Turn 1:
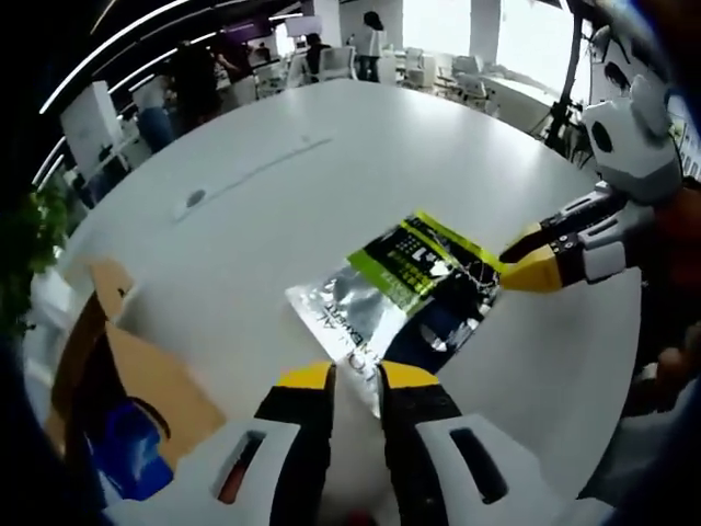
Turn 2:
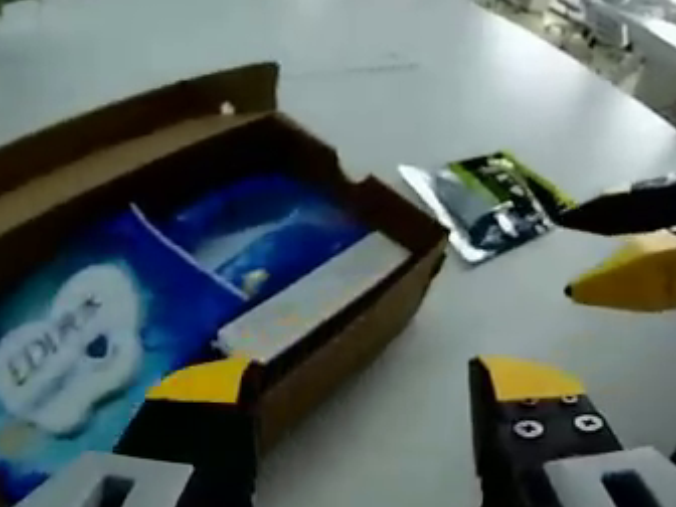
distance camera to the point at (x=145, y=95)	34.7 cm
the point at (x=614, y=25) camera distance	266.9 cm
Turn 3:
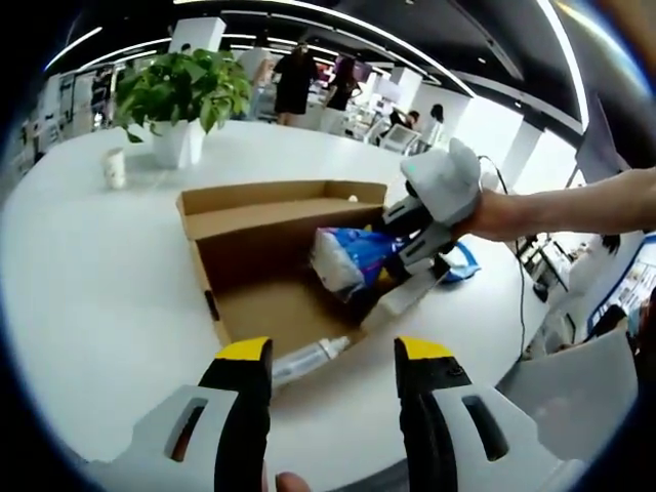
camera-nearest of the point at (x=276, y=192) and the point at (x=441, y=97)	the point at (x=276, y=192)
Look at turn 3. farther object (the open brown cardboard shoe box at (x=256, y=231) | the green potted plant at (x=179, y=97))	the green potted plant
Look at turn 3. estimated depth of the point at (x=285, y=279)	28.9 cm
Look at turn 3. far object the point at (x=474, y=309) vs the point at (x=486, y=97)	the point at (x=486, y=97)
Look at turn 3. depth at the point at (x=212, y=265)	21.0 cm
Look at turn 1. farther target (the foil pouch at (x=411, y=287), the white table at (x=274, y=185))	the white table
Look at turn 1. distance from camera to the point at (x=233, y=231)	23.6 cm
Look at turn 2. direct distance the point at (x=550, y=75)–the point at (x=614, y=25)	320.8 cm
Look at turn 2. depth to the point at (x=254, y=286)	22.6 cm
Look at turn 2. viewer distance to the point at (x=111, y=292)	21.0 cm
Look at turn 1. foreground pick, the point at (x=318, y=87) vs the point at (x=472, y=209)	the point at (x=472, y=209)
